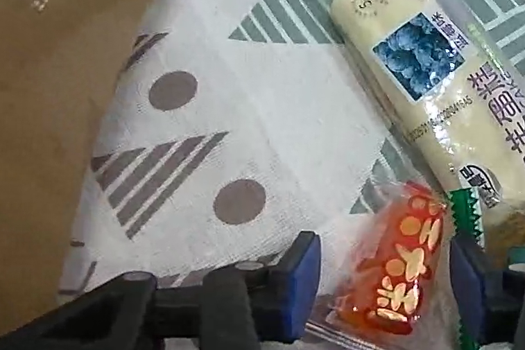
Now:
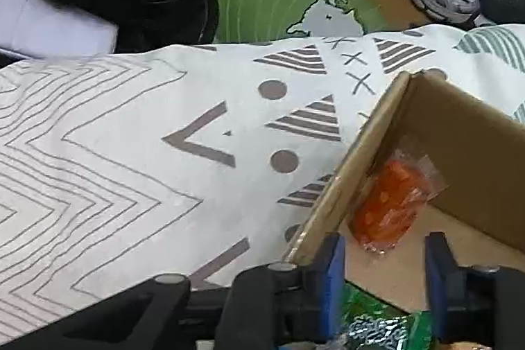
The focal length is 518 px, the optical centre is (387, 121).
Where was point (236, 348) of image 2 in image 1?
on the gripper
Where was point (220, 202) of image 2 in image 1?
out of view
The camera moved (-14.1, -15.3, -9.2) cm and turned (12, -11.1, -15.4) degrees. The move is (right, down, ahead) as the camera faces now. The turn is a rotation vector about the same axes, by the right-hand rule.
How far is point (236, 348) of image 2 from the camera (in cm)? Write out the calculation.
Match in image 1: it moves with the camera, so can't triangulate
Estimated depth ≈ 7.1 cm
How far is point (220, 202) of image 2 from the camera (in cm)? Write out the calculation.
Match in image 1: out of view, so can't triangulate
Estimated depth ≈ 26.8 cm
